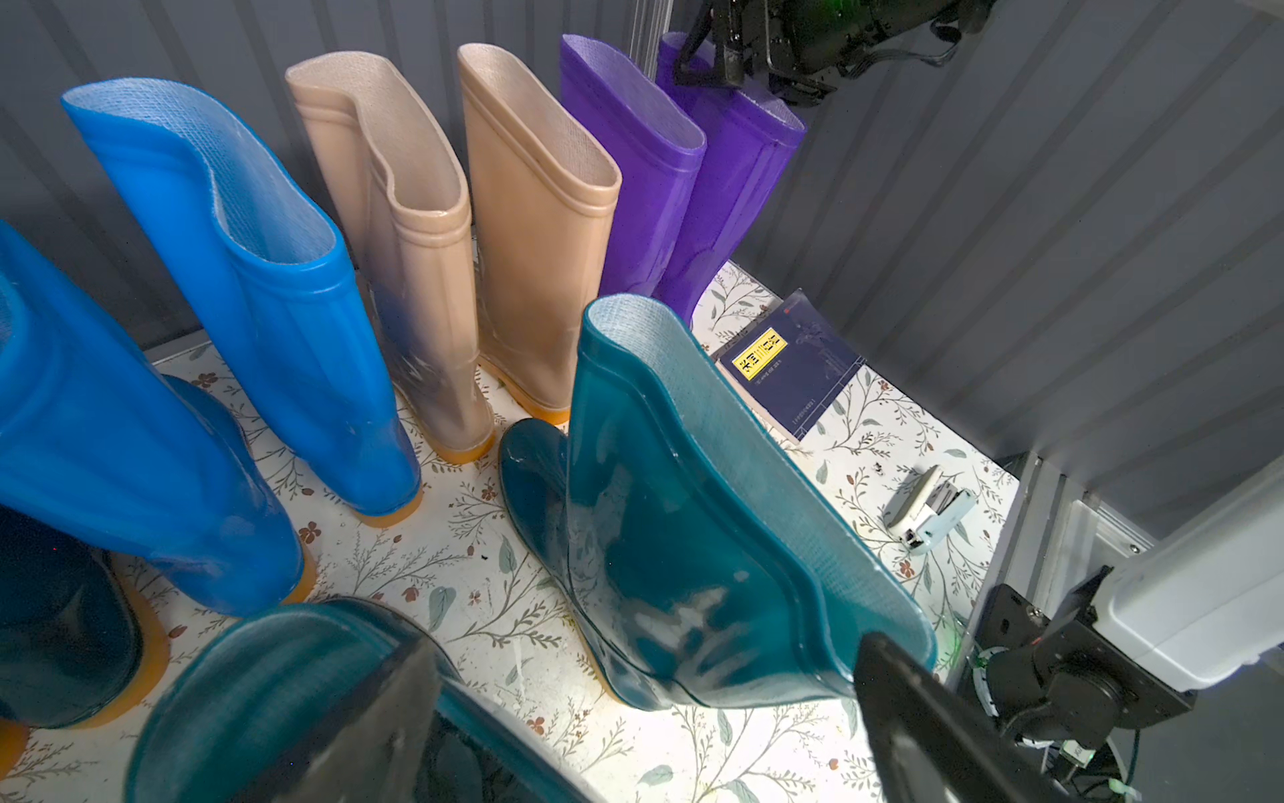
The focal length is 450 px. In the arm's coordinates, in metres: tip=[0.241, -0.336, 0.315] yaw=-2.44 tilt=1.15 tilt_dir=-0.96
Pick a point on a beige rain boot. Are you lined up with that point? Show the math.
Beige rain boot: pixel (390, 165)
Where the gripper would land if lowered straight down: (566, 745)
Offset right in the picture ~ -0.130 m
Offset up in the picture ~ 0.223 m
Picture right, in the arm's axes = (cos(yaw), sin(yaw)) = (cos(-2.44), sin(-2.44)) = (-0.764, -0.645)
Picture up, in the arm's axes = (-sin(yaw), cos(yaw)) = (0.645, -0.764)
Move = offset right * picture right + offset up * picture up = -0.130 * (-0.764, -0.645) + 0.223 * (0.645, -0.764) = (0.243, -0.087) m
Goal = tip + move = (0.241, -0.336) + (0.243, -0.087) = (0.484, -0.423) m
Distance to move = sqrt(0.243**2 + (-0.087)**2) = 0.258 m
Lined up (within 0.02 m)? 0.258 >= 0.02, so no
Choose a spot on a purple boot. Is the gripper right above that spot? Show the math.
Purple boot: pixel (653, 140)
Where the gripper would land if lowered straight down: (566, 745)
Offset right in the picture ~ 0.013 m
Offset up in the picture ~ 0.289 m
Picture right, in the arm's axes = (cos(yaw), sin(yaw)) = (cos(-2.44), sin(-2.44)) = (-0.764, -0.645)
Picture up, in the arm's axes = (-sin(yaw), cos(yaw)) = (0.645, -0.764)
Move = offset right * picture right + offset up * picture up = 0.013 * (-0.764, -0.645) + 0.289 * (0.645, -0.764) = (0.176, -0.229) m
Goal = tip + move = (0.241, -0.336) + (0.176, -0.229) = (0.417, -0.565) m
Distance to move = sqrt(0.176**2 + (-0.229)**2) = 0.289 m
Lined up (within 0.02 m)? 0.289 >= 0.02, so no
